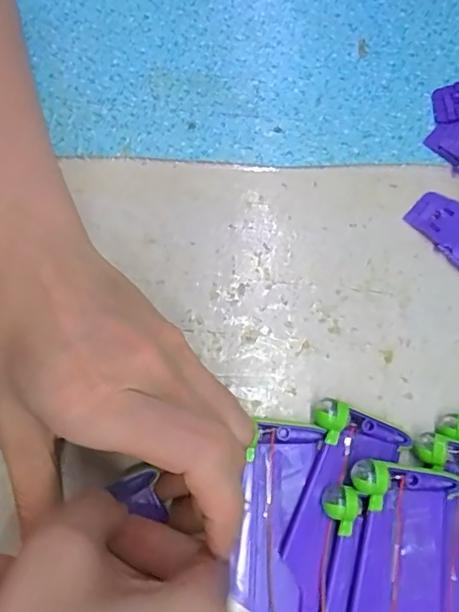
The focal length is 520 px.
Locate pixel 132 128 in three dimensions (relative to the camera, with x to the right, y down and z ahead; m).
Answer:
(-0.049, -0.090, 0.256)

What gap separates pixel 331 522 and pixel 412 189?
15.9 cm

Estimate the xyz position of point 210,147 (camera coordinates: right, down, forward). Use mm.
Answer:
(-10, -81, 256)

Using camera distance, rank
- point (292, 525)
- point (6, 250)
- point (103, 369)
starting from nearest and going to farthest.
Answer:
point (103, 369) < point (6, 250) < point (292, 525)

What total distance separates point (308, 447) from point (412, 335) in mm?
71

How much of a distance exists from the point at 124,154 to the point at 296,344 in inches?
4.96

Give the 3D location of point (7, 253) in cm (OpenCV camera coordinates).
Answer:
(-8.5, -2.1, 20.0)

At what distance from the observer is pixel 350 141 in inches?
10.21

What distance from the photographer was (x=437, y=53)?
0.897 feet

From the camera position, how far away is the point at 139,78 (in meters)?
0.260

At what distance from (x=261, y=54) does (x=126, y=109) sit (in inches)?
3.11

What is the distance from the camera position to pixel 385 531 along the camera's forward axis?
8.32 inches

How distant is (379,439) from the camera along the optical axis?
9.02 inches

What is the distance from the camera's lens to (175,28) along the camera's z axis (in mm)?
268

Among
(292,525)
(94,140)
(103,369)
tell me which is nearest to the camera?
(103,369)

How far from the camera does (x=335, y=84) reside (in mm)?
267

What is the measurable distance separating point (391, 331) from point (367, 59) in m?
0.148

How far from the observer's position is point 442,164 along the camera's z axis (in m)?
0.260

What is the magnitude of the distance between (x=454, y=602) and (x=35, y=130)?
256 millimetres

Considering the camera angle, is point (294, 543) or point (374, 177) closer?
point (294, 543)

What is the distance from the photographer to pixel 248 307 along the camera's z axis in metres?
0.243

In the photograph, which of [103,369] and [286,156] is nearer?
[103,369]

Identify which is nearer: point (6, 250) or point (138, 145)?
point (6, 250)
